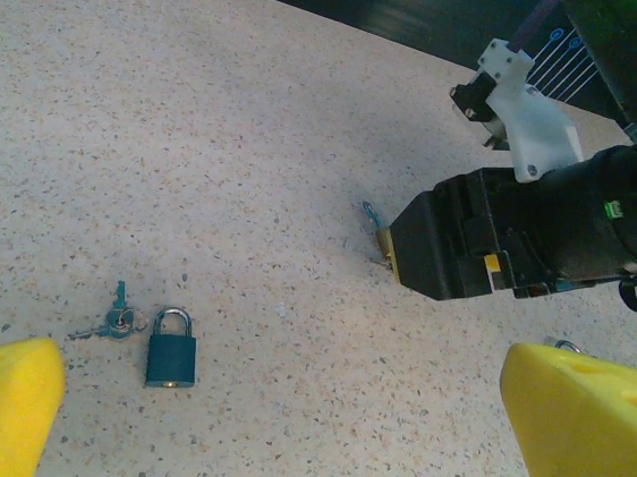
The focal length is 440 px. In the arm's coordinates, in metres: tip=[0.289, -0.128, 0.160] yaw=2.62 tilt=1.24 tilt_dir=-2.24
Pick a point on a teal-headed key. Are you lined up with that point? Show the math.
Teal-headed key: at (117, 317)
Spot straight below the gripper: below the image
Gap right in the image ≈ -0.033 m
Gap up in the image ≈ 0.074 m
Image right, in the arm's axes = (cos(yaw), sin(yaw)) = (cos(2.62), sin(2.62)) = (-0.867, 0.498)
Image up, in the arm's axes = (-sin(yaw), cos(yaw)) = (-0.498, -0.867)
Move = gap right × image right + gap up × image up = -0.033 × (-0.867, 0.498) + 0.074 × (-0.498, -0.867) = (-0.008, -0.081) m
Target = tip + move = (0.289, -0.128) + (-0.008, -0.081) = (0.281, -0.209) m
Distance to move = √((-0.008)² + (-0.081)²) = 0.081 m
Lined up (within 0.02 m)? 0.081 ≥ 0.02, so no
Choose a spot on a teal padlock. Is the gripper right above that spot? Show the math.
Teal padlock: at (170, 356)
Spot straight below the gripper: below the image
Gap right in the image ≈ -0.003 m
Gap up in the image ≈ 0.056 m
Image right, in the arm's axes = (cos(yaw), sin(yaw)) = (cos(2.62), sin(2.62)) = (-0.867, 0.498)
Image up, in the arm's axes = (-sin(yaw), cos(yaw)) = (-0.498, -0.867)
Move = gap right × image right + gap up × image up = -0.003 × (-0.867, 0.498) + 0.056 × (-0.498, -0.867) = (-0.025, -0.050) m
Target = tip + move = (0.289, -0.128) + (-0.025, -0.050) = (0.264, -0.178) m
Distance to move = √((-0.025)² + (-0.050)²) = 0.056 m
Lined up (within 0.02 m)? 0.056 ≥ 0.02, so no
